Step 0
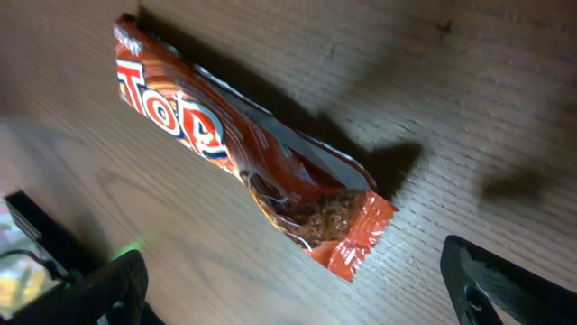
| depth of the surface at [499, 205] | 10.2 centimeters. |
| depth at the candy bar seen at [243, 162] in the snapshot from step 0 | 12.1 centimeters. |
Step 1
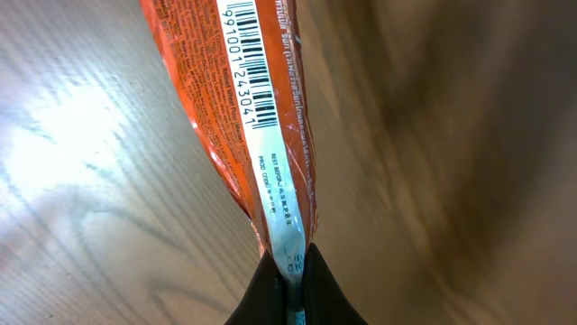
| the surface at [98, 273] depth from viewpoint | 26.4 centimeters. |
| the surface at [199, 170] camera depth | 24.4 centimeters. |
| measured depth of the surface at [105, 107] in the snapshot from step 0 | 21.5 centimeters. |
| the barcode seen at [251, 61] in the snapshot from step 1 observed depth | 7.3 centimeters. |
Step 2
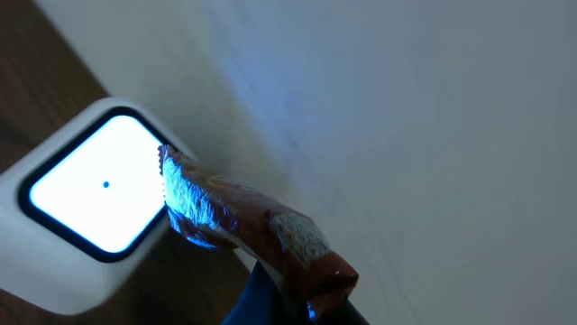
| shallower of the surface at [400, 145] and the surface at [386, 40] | The surface at [386, 40]. |
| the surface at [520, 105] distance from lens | 16.8 centimeters. |
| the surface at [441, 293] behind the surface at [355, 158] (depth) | 3.8 centimeters. |
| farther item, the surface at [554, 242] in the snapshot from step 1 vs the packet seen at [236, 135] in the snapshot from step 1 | The surface at [554, 242] in the snapshot from step 1. |
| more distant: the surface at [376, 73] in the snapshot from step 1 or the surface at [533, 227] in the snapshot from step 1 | The surface at [533, 227] in the snapshot from step 1. |
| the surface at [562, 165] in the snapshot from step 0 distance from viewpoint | 8.8 centimeters. |
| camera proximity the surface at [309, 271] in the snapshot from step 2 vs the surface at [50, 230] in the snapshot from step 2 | The surface at [309, 271] in the snapshot from step 2. |
